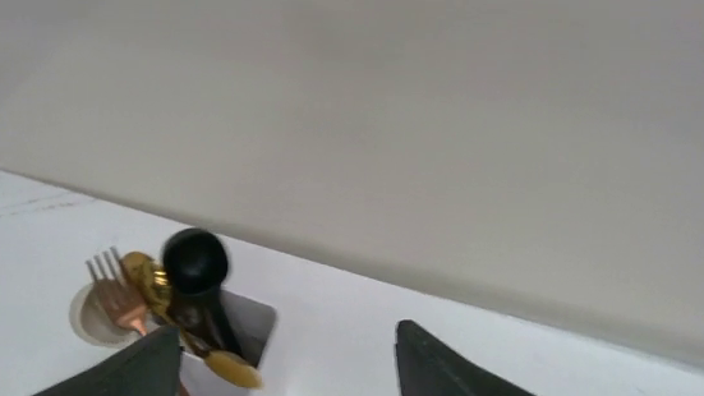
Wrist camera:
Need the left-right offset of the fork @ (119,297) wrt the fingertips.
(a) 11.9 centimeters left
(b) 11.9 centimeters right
a

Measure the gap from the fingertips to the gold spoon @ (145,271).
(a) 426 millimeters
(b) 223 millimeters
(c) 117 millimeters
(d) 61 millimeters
b

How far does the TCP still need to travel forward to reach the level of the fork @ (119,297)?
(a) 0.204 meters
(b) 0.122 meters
b

